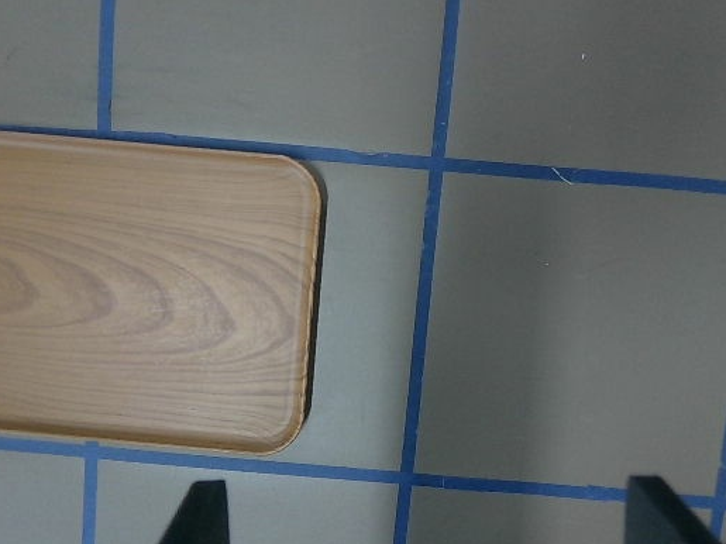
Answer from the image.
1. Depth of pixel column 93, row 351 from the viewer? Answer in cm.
About 49.7 cm.
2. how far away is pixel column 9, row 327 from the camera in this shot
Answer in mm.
About 496 mm.
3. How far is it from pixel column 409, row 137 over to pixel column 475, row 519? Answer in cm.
About 29.7 cm.
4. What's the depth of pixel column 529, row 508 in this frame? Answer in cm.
About 50.7 cm.
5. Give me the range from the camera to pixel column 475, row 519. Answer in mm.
About 510 mm.
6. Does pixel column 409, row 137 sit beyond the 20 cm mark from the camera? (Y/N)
Y.
